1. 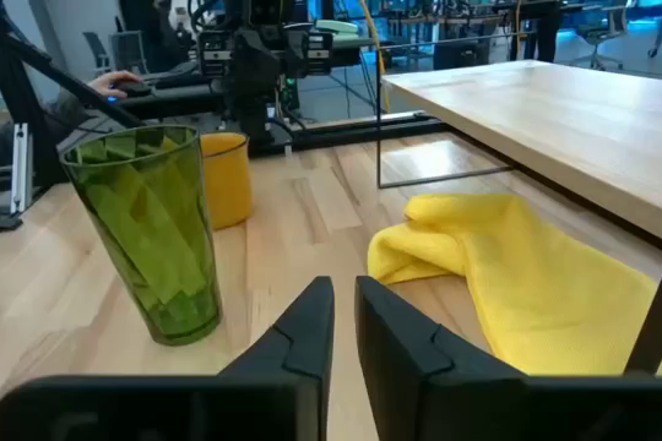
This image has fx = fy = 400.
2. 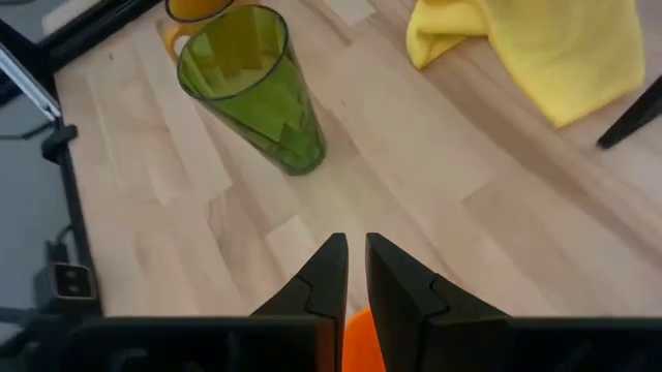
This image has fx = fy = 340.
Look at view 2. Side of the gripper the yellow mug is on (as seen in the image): left
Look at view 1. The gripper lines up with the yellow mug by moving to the left.
